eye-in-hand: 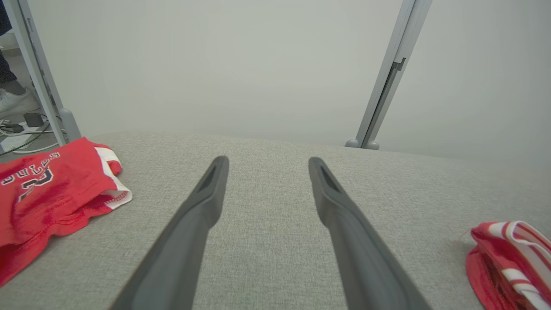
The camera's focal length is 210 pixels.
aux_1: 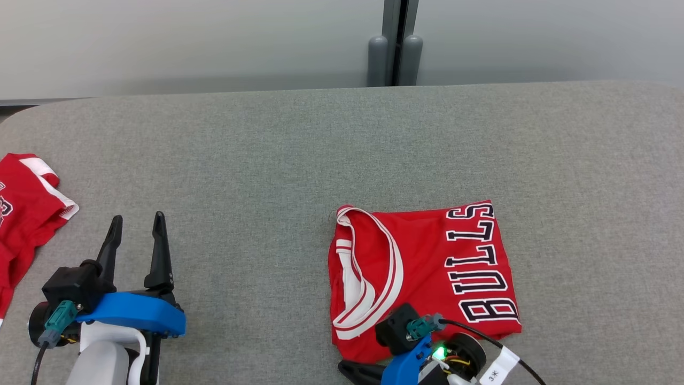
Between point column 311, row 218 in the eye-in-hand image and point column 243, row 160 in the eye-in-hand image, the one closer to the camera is point column 311, row 218 in the eye-in-hand image.
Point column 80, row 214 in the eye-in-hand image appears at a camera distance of 0.204 m.
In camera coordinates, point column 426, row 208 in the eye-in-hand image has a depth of 0.259 m.
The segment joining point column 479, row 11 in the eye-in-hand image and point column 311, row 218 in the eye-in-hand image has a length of 0.686 m.
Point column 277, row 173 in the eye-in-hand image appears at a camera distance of 0.297 m.
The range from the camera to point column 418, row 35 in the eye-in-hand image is 0.534 m.
